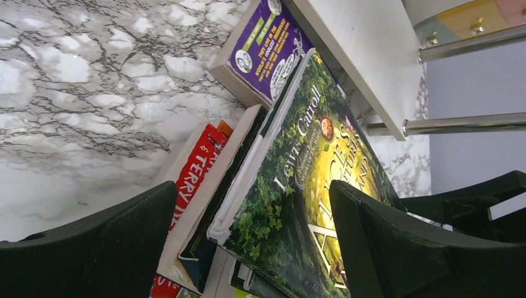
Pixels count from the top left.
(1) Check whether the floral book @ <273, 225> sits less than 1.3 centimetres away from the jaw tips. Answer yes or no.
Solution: No
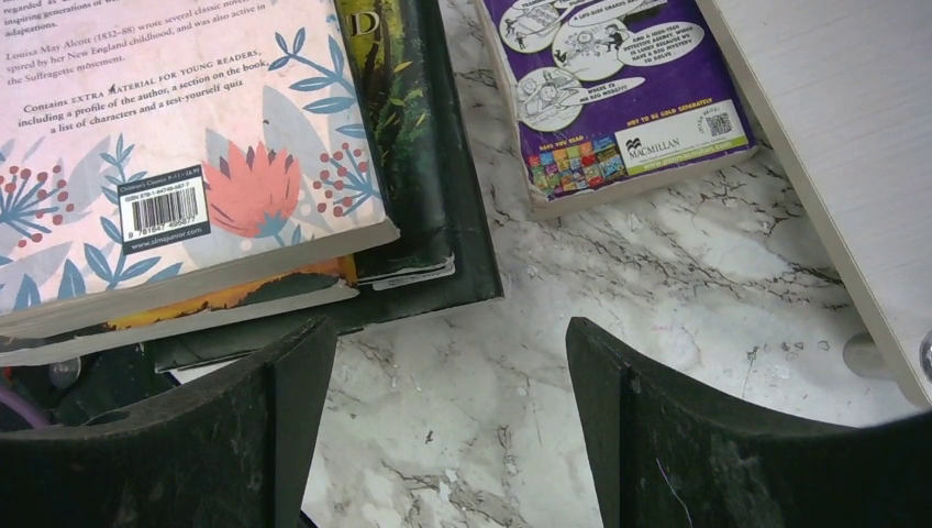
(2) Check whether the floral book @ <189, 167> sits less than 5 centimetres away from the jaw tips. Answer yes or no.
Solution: No
